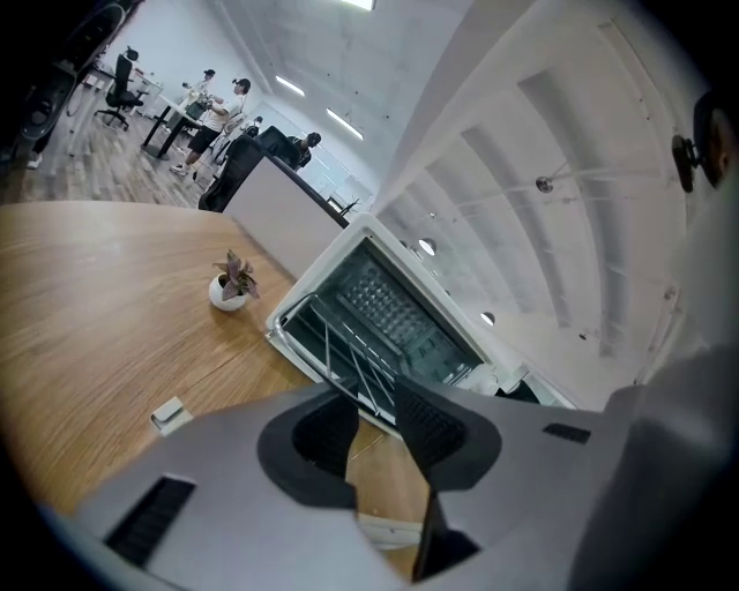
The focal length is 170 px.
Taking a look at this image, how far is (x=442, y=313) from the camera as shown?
269 mm

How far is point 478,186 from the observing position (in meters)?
2.872

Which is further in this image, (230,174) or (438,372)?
(230,174)

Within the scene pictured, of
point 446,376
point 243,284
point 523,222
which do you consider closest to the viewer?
point 243,284

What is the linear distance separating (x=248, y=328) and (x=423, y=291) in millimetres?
295

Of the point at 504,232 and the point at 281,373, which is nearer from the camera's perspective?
the point at 281,373

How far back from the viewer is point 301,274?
22.18 inches

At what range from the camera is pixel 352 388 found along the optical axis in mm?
96

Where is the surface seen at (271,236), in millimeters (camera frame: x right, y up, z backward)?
(-337, 190, -522)

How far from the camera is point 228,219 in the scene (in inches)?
17.47

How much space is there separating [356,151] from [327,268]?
5108 mm

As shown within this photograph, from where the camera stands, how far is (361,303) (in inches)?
20.37

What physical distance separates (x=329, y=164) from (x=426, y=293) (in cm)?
521.6

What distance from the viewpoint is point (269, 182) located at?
0.476 m

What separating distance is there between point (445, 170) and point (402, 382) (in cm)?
439.5

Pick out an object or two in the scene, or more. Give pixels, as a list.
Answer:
- small white block (169, 414)

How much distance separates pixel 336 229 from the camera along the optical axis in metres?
0.542

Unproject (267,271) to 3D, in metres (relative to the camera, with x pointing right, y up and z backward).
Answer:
(-0.296, 0.059, -0.446)
